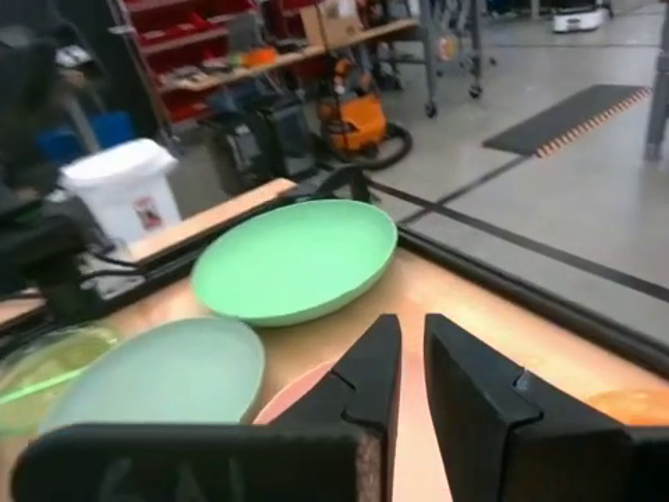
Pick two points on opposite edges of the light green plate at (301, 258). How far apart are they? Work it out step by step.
Real span: about 23.3 cm
Opposite edges: (197, 296), (397, 230)
Span in the image = sqrt((397 - 197)^2 + (296 - 230)^2) = 211 px
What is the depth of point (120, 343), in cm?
50.2
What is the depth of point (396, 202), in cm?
262.2
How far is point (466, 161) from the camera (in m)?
2.926
